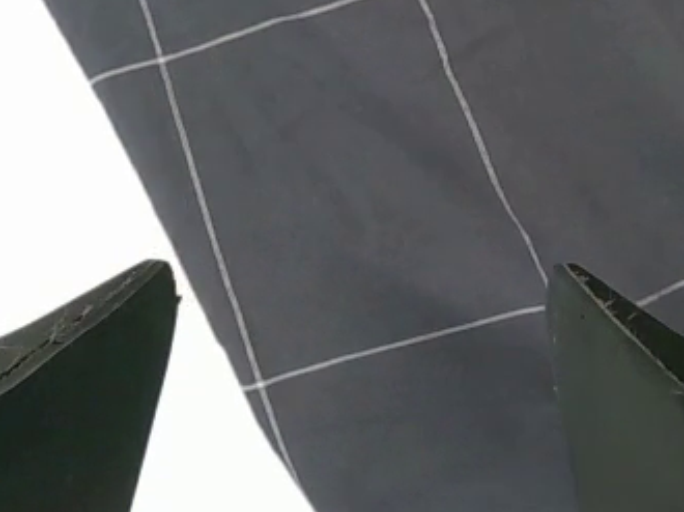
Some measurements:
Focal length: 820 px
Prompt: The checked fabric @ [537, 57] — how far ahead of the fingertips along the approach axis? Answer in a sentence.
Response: The fingertips would draw level with the checked fabric @ [537, 57] after a forward move of 9.8 centimeters.

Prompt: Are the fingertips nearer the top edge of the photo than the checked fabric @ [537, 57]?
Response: No.

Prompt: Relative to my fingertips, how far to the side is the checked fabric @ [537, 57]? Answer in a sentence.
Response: Seen from the wrist camera, the checked fabric @ [537, 57] is offset from the fingertips by 4.8 centimeters to the right.

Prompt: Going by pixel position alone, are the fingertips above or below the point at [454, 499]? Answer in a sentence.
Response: In the camera image, the fingertips are above the point at [454, 499].

